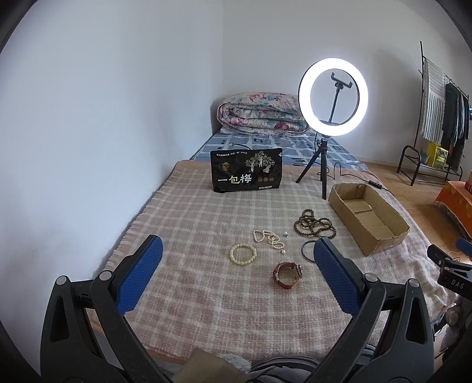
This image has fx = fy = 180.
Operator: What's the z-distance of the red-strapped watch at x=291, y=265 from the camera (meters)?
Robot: 0.344 m
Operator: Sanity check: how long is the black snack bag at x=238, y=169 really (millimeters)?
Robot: 233 mm
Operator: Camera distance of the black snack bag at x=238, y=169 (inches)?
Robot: 23.1 in
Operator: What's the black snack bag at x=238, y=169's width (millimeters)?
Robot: 137 mm
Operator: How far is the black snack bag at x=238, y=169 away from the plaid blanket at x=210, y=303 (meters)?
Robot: 0.412 m
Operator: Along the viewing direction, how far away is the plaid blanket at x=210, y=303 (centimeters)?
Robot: 28.1 cm
